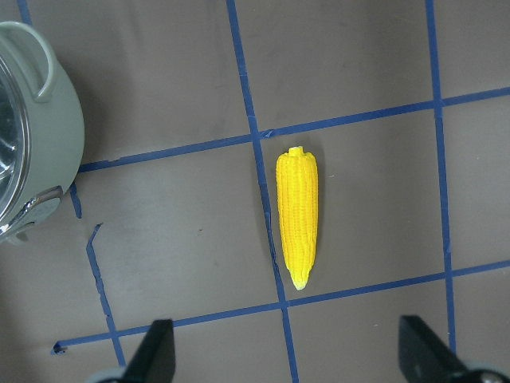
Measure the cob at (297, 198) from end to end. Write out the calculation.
Physical size ≈ 18.8 cm
Edge pixels: (297, 147), (297, 289)
Apparent size = 289 - 147 = 142 px
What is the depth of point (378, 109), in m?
0.473
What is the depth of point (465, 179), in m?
0.497
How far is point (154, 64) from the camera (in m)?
0.451
